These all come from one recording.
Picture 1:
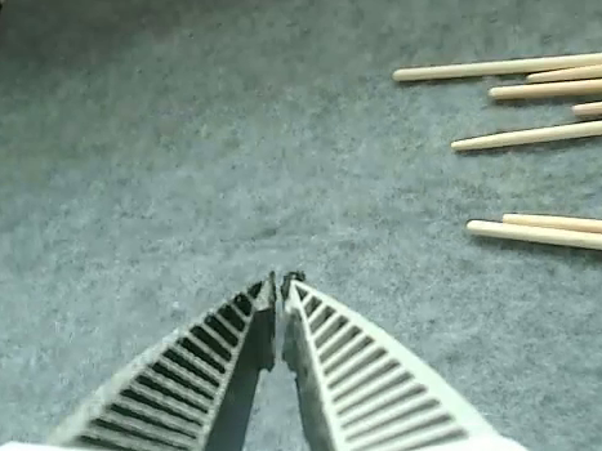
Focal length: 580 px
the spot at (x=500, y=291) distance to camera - 22.3 cm
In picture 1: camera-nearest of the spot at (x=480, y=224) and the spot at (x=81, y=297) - the spot at (x=480, y=224)
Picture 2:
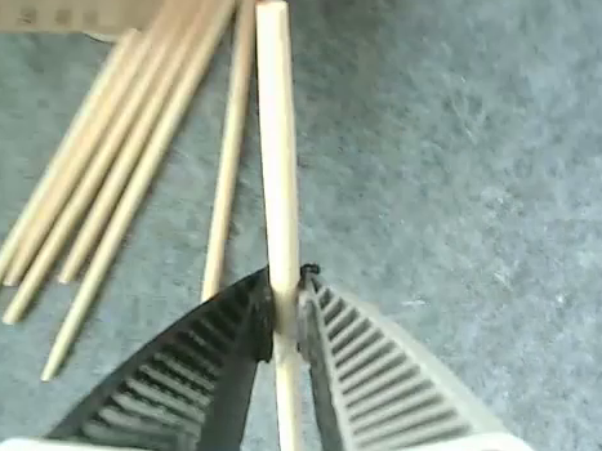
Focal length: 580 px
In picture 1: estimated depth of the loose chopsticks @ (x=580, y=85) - 24.6 cm
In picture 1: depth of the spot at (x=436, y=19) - 31.4 cm
